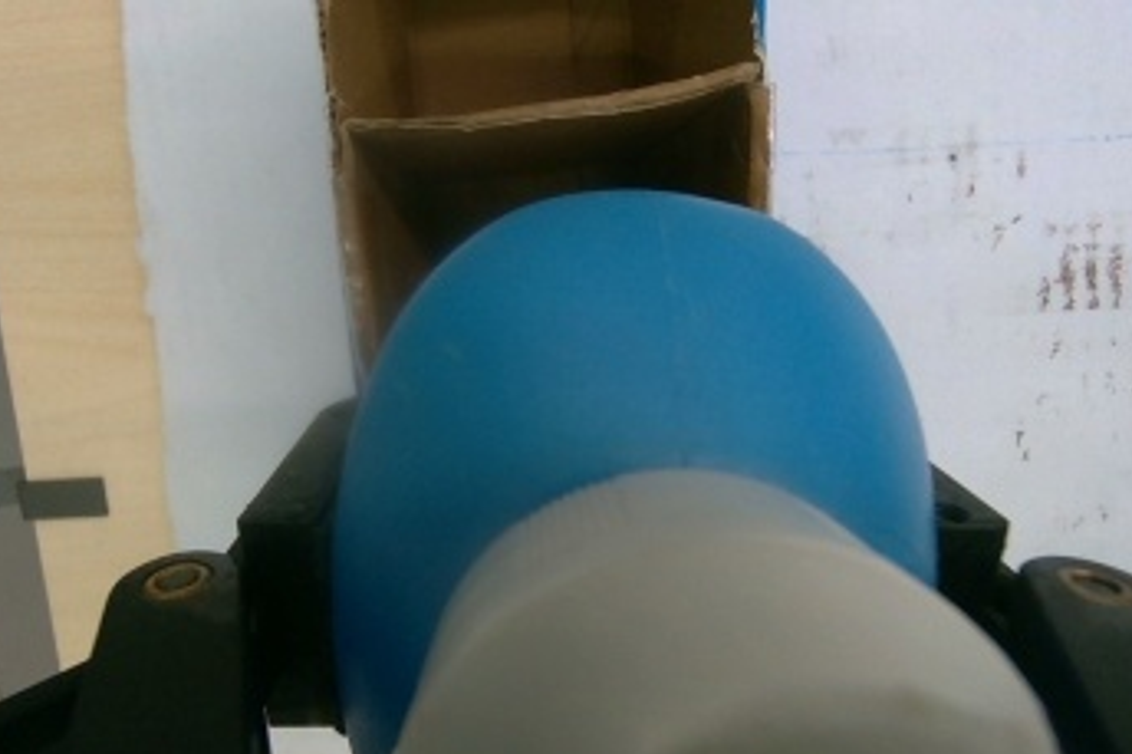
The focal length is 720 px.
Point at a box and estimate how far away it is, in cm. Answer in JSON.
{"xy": [445, 133], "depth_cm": 16.9}
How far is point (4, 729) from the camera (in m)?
0.07
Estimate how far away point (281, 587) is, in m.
0.09
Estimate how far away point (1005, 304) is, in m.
0.34
